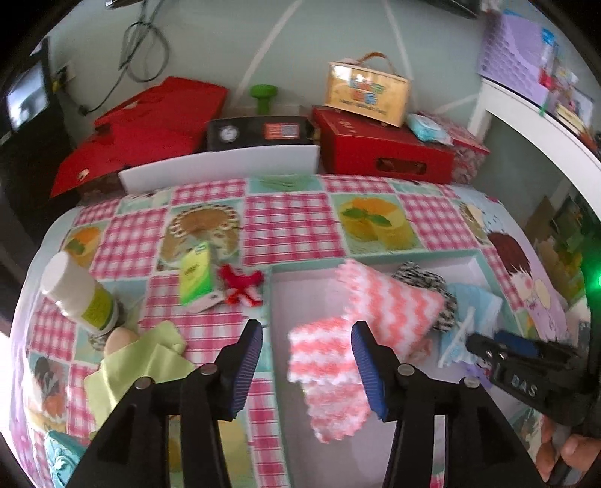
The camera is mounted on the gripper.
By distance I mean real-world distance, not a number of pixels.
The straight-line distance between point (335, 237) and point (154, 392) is 10.3 in.
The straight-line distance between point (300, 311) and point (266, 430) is 4.7 in.
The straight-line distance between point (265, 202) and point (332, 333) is 8.6 in.
